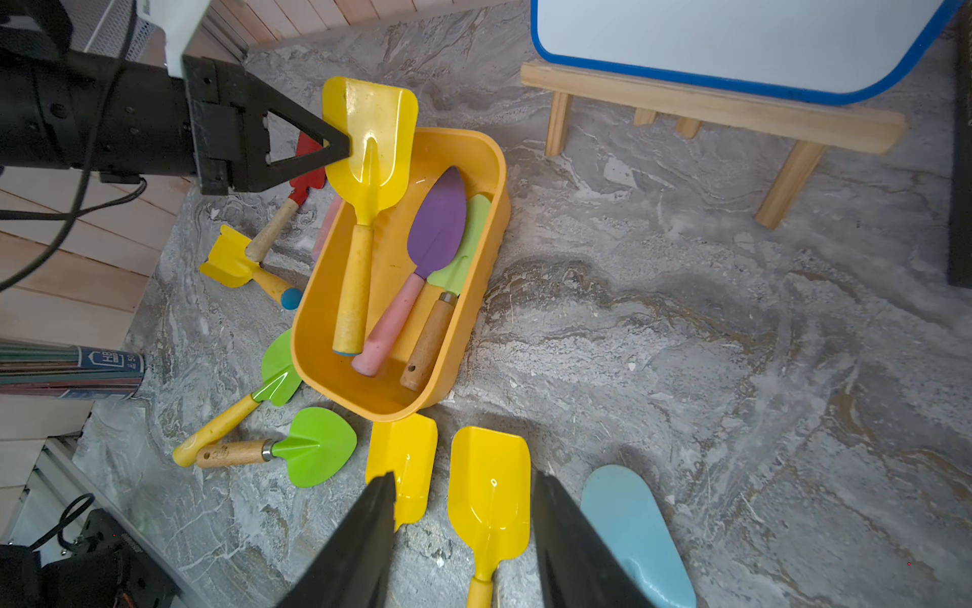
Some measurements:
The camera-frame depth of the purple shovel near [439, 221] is 14.1 in.
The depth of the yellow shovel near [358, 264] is 11.1 in.
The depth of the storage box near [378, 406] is 11.1 in.
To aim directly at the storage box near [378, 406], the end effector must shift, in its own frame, down.
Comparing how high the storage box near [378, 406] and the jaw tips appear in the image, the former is higher.
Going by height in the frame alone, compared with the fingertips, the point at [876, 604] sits lower.
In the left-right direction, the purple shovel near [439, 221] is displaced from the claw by 1.3 in left.
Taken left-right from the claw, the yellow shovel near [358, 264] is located 3.6 in left.
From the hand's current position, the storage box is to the left.
